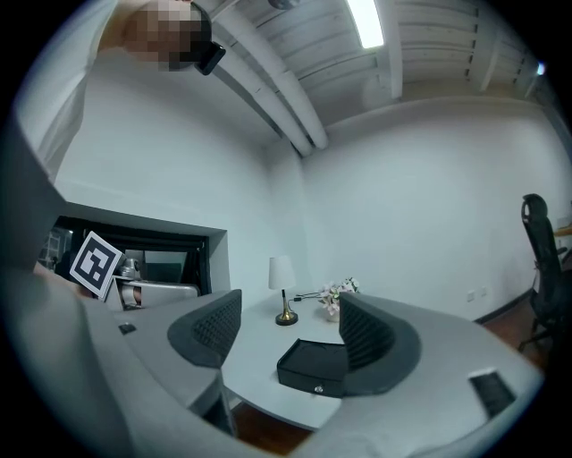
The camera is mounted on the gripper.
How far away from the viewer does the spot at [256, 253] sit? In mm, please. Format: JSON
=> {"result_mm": 1139}
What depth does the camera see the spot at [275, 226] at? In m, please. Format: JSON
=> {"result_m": 1.436}
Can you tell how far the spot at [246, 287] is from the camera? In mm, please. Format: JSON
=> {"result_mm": 947}
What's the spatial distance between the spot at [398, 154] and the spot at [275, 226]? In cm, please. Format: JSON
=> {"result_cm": 147.1}
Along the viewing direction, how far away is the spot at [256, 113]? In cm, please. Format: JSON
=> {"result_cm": 116.8}
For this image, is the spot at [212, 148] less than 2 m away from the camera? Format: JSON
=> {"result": true}
